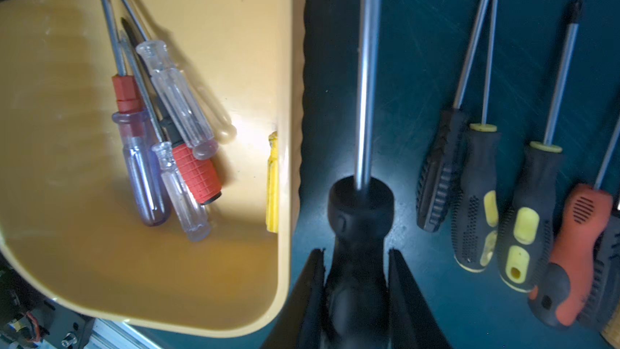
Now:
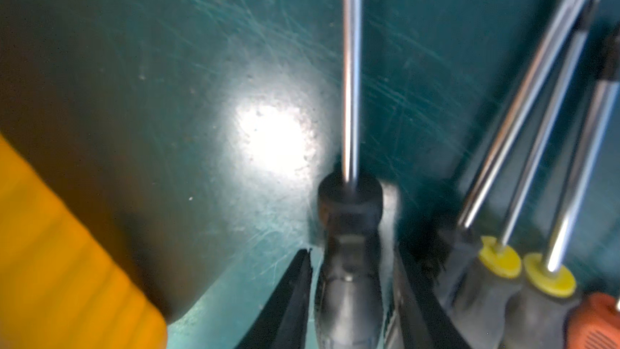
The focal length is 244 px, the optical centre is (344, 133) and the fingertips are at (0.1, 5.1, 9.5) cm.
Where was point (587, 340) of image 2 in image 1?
[575, 205]
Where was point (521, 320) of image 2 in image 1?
[529, 175]
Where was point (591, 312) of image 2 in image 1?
[579, 189]
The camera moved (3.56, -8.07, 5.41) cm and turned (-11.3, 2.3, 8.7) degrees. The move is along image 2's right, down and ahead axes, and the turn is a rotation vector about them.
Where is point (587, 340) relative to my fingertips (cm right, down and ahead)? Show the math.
Match in image 1: (575, 205)
Lens distortion: small
Without the rotation = (575, 205) rotated by (11.3, -2.3, -8.7) degrees = (556, 121)
Shift in y = 121 - 340 = -219 px
Pixels from centre = 121 - 133 = -12 px
Depth = (focal length * move down - pixels from centre * move ahead) / shift = (244 * (-8.07) - (-12) * 5.41) / (-219) = (-1969.08 - (-64.92)) / (-219) = -1904.16 / (-219) = 8.7 cm
Right of the camera ~ 8.7 cm
Down from the camera ~ 6.9 cm
Offset = (right, down, depth) - fingertips = (8.7, 6.9, 8.7) - (0.1, 5.1, 9.5) = (8.6, 1.8, -0.8) cm
Between the fingers? no
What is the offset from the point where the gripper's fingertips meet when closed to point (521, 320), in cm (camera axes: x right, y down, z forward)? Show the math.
Match in image 1: (529, 175)
Lens distortion: small
Without the rotation = (529, 175) rotated by (11.3, -2.3, -8.7) degrees = (514, 99)
Shift in y = 99 - 320 = -221 px
Pixels from centre = 99 - 133 = -34 px
Depth = (focal length * move down - pixels from centre * move ahead) / shift = (244 * (-8.07) - (-34) * 5.41) / (-221) = (-1969.08 - (-183.94)) / (-221) = -1785.14 / (-221) = 8.1 cm
Right of the camera ~ 5.9 cm
Down from the camera ~ 5.8 cm
Offset = (right, down, depth) - fingertips = (5.9, 5.8, 8.1) - (0.1, 5.1, 9.5) = (5.8, 0.7, -1.4) cm
Between the fingers? no
